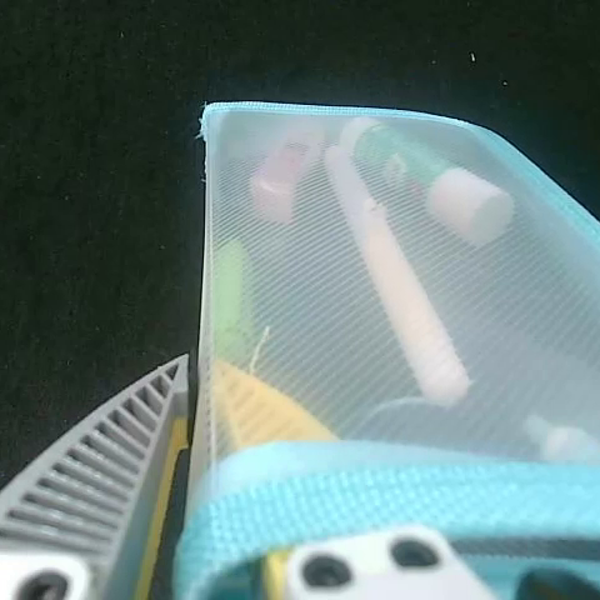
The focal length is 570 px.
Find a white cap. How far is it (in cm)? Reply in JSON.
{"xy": [465, 203], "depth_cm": 22.8}
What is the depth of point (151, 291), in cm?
25.4
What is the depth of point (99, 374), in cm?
24.9
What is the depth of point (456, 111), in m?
0.26
